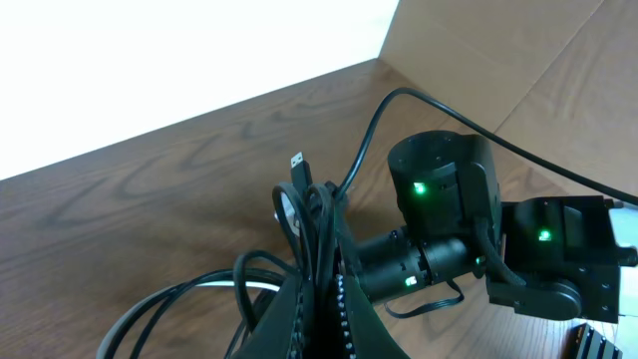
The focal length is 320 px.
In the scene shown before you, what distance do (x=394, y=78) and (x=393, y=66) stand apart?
2.28 inches

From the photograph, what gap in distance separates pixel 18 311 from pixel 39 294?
0.075 ft

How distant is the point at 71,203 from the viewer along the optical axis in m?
0.47

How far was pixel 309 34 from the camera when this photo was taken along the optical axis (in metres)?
0.72

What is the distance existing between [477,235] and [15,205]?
575 mm

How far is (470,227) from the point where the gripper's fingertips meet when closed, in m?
0.17

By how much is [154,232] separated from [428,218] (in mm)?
401

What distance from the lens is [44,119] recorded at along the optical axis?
45.0 centimetres

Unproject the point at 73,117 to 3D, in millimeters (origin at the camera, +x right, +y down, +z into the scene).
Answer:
(-368, -93, 475)

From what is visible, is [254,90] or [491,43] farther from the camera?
[491,43]

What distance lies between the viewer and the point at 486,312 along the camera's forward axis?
52.2cm

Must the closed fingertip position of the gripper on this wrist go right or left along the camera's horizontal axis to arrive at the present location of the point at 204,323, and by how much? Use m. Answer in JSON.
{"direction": "left", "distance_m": 0.147}

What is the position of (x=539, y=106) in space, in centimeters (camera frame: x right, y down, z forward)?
(51.2, -17.2, 75.3)

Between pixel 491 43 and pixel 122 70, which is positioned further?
pixel 491 43

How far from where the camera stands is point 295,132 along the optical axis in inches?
27.09

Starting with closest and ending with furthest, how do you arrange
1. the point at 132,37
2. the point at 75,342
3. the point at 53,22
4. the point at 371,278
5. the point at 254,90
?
1. the point at 371,278
2. the point at 75,342
3. the point at 53,22
4. the point at 132,37
5. the point at 254,90

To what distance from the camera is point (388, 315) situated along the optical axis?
477mm

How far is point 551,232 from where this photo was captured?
0.739 ft

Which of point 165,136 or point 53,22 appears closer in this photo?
point 53,22

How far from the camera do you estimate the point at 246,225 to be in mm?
515

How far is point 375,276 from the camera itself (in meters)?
0.26

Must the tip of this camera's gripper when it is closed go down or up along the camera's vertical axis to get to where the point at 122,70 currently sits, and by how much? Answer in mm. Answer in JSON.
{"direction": "up", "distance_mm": 197}

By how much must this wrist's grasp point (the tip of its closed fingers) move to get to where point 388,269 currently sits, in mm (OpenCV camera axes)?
(55, 39, 165)

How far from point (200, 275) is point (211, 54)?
1.244ft

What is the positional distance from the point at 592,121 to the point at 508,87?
0.611 feet

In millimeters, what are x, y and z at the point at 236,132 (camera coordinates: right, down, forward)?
(-168, -94, 644)

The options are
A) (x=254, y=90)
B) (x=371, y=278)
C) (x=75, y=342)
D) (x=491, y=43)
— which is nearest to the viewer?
(x=371, y=278)
